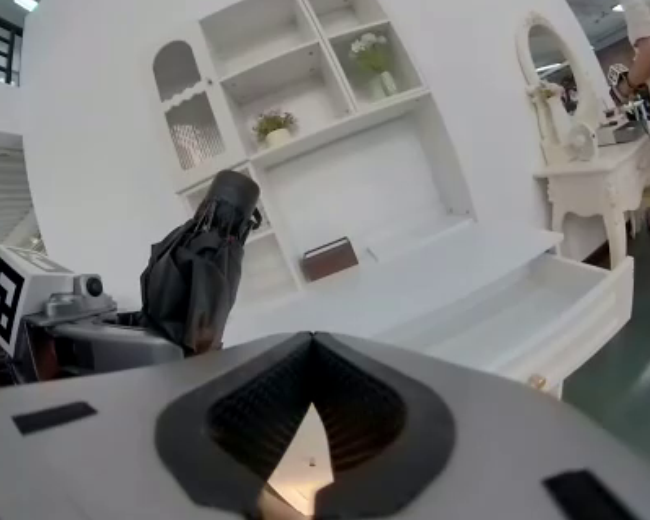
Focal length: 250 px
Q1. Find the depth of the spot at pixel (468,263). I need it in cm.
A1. 61.9

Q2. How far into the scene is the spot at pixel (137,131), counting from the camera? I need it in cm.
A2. 93.9

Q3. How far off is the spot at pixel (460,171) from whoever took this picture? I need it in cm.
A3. 80.1

